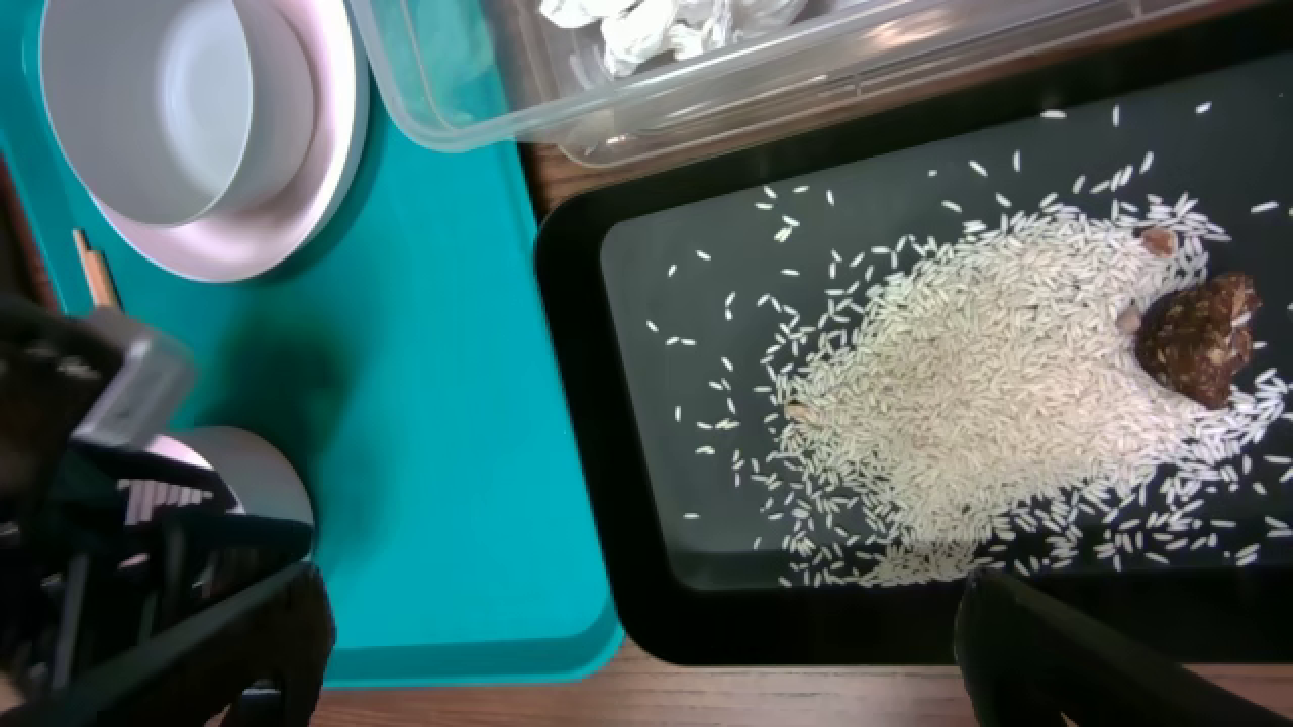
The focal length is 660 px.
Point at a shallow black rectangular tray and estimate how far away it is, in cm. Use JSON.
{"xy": [702, 616], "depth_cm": 28.0}
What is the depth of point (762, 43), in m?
0.149
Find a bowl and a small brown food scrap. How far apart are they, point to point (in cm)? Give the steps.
Bowl: pixel (176, 89), depth ≈ 32.2 cm
Small brown food scrap: pixel (1197, 336), depth ≈ 19.1 cm
Gap across the image ≈ 41.4 cm
Depth gap = 32.2 - 19.1 = 13.1 cm
Total distance = √(gap across the image² + depth gap²) = √(41.4² + 13.1²) = 43.4 cm
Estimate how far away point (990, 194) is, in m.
0.226
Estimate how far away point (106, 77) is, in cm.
30.0
